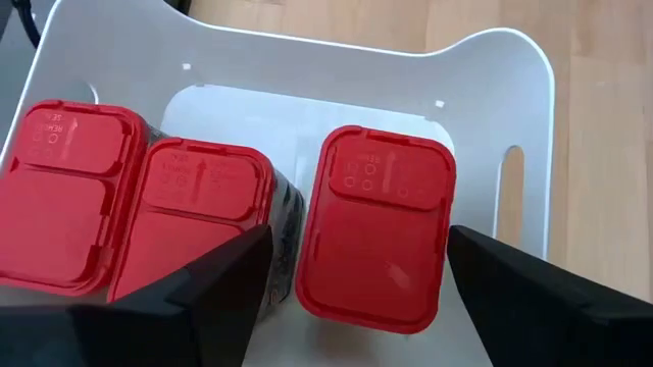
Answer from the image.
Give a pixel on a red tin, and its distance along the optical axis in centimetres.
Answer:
(372, 228), 10.7 centimetres
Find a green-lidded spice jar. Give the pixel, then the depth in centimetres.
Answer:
There isn't a green-lidded spice jar in this view.
